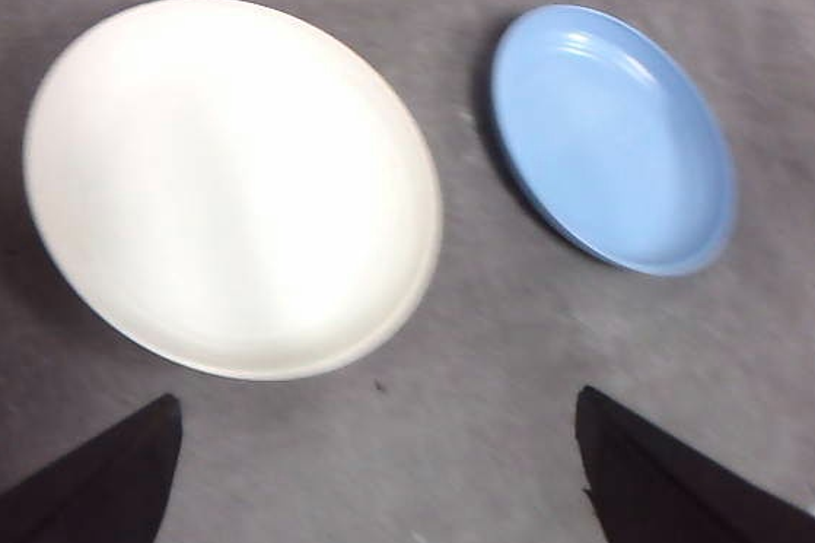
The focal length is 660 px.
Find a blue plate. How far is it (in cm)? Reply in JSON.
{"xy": [614, 143], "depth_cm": 47.6}
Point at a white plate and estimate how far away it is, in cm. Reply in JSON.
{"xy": [232, 184], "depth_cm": 34.4}
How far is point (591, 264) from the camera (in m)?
0.432
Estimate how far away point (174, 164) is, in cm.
33.4
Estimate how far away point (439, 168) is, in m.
0.409
